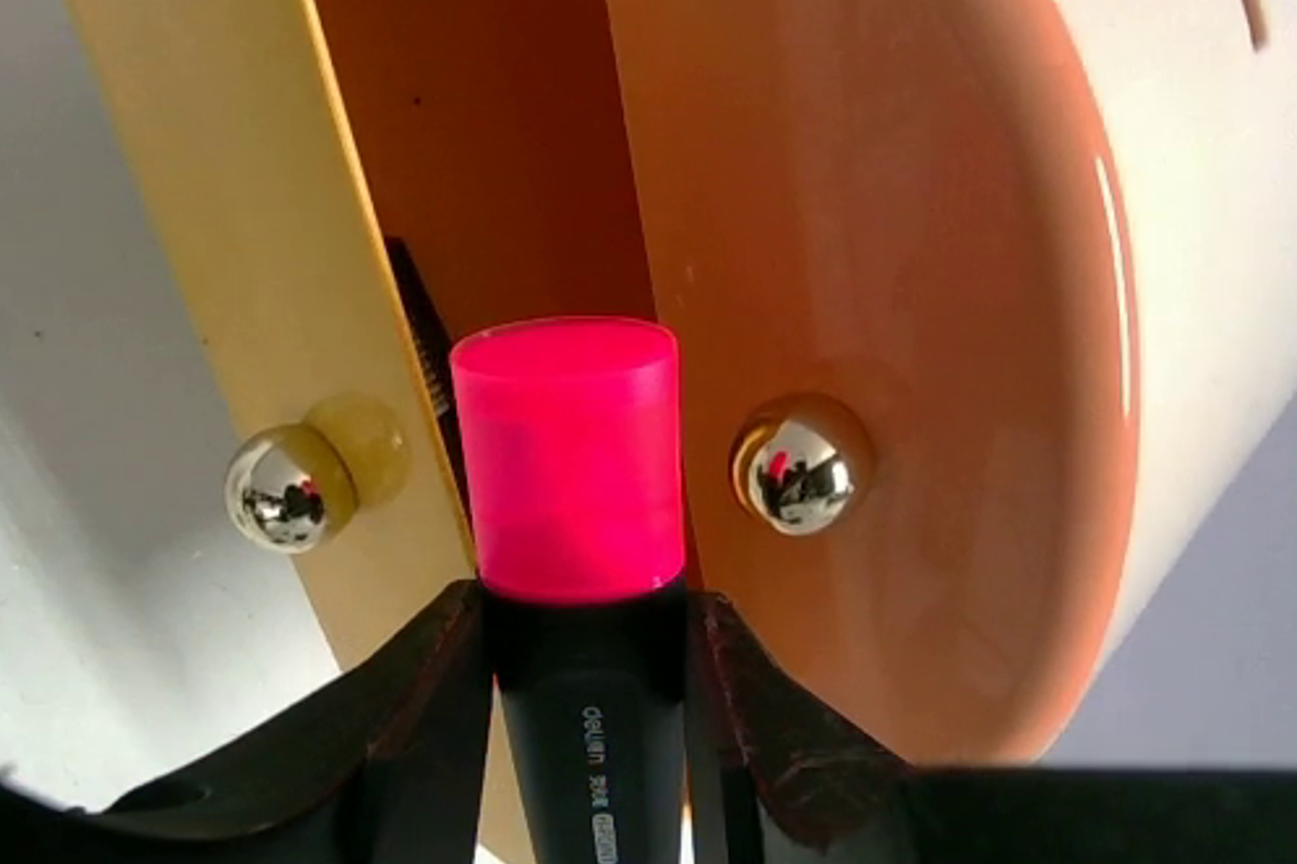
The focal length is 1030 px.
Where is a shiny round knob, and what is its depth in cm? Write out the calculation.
Location: (805, 450)
Endpoints: (762, 517), (839, 408)
Apparent size = sqrt((839 - 762)^2 + (517 - 408)^2) = 133 px
Actual size ≈ 2.1 cm
Depth = focal length * actual size / apparent size = 1030 * 2.1 / 133 = 16.3 cm
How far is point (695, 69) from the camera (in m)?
0.15
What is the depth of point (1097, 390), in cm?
13.3
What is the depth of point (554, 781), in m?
0.12
